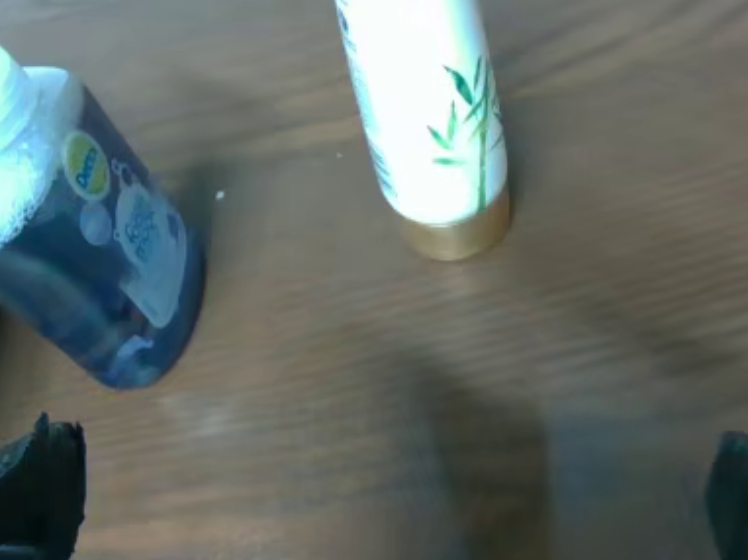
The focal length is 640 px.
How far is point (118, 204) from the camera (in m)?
0.22
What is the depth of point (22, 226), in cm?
18.4
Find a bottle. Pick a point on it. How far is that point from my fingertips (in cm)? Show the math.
Where the fingertips would meet: at (392, 481), depth ≈ 9.5 cm
Bottle: at (410, 24), depth ≈ 17.2 cm
Forward = object depth − fingertip depth = 17.2 − 9.5 = 7.7 cm
Right of the fingertips ≈ 0.5 cm
Down from the fingertips ≈ -9.5 cm
Straight-line distance = √(forward² + right² + down²) = √(7.7² + 0.5² + (-9.5)²) = 12.2 cm
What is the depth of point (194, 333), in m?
0.26
